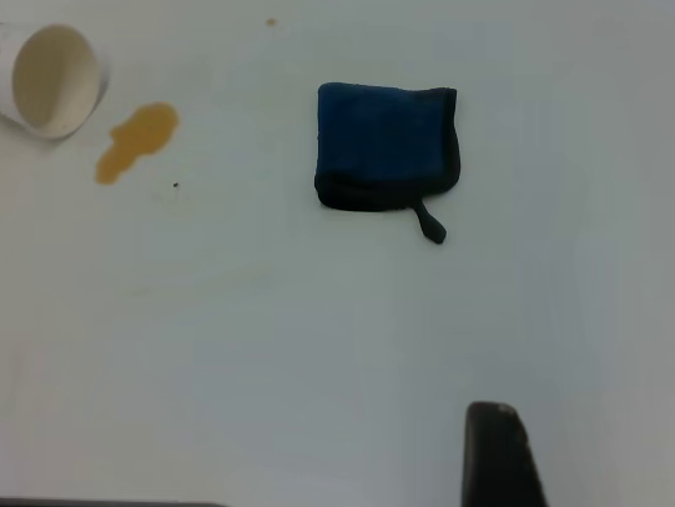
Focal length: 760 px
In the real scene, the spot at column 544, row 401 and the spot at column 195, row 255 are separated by 265 millimeters, point to point.
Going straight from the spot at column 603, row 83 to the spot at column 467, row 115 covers 117 millimeters.
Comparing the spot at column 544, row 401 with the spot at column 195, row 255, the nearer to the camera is the spot at column 544, row 401.
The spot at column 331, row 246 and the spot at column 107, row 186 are 186 millimeters apart.
